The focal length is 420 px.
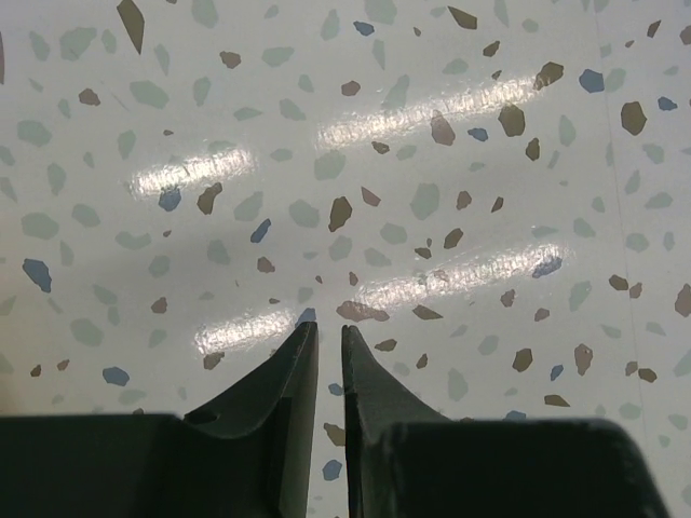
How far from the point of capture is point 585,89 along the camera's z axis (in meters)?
0.234

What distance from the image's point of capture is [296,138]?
0.760 ft

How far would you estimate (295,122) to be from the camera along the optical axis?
9.05 inches

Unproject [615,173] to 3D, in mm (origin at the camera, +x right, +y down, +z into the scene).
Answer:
(154, -52, 244)

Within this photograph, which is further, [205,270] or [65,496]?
[205,270]

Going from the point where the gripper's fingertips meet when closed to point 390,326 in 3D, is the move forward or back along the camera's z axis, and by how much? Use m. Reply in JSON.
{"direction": "forward", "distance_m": 0.106}

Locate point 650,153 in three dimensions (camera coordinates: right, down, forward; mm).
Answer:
(174, -63, 242)

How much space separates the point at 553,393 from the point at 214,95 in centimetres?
27.1

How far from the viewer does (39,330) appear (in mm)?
244

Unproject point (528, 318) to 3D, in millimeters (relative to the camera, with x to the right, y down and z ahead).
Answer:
(108, 35, 258)

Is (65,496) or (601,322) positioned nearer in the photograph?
(65,496)

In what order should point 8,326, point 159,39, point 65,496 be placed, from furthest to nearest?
point 8,326, point 159,39, point 65,496

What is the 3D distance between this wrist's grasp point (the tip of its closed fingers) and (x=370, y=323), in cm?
10.7

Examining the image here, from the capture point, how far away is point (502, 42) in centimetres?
22.7

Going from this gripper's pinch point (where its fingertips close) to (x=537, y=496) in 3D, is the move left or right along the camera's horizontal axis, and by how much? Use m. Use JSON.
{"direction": "right", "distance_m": 0.021}

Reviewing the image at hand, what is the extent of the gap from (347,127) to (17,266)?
0.203 m

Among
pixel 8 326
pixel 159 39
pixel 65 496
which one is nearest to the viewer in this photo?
pixel 65 496

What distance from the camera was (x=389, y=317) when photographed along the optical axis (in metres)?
0.253

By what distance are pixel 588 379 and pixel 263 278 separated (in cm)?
21.5

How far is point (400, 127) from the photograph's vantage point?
0.233 m

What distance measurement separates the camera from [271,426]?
0.066 meters

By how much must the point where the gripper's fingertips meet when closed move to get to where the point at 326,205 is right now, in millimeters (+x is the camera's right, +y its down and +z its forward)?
(-7, -57, 91)

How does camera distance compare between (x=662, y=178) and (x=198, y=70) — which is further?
(x=662, y=178)

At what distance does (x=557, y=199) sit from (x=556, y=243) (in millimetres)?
26

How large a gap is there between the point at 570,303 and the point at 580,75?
133mm

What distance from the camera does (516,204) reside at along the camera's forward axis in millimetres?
244

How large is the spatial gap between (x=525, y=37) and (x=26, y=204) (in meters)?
0.290
